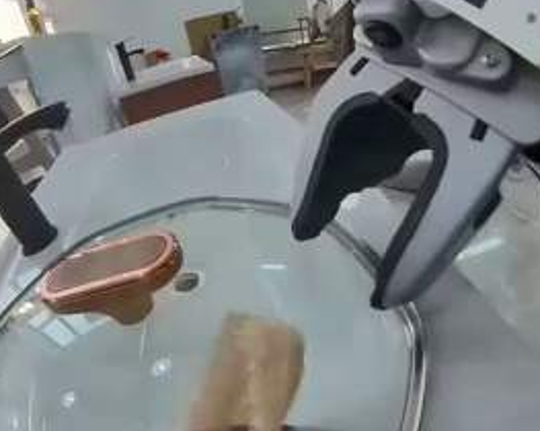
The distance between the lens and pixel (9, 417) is 134 millimeters.
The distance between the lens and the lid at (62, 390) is 154 millimeters.
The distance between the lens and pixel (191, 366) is 167 millimeters.
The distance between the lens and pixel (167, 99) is 1232 millimeters.
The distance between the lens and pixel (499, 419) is 108 millimeters.
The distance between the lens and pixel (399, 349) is 152 millimeters.
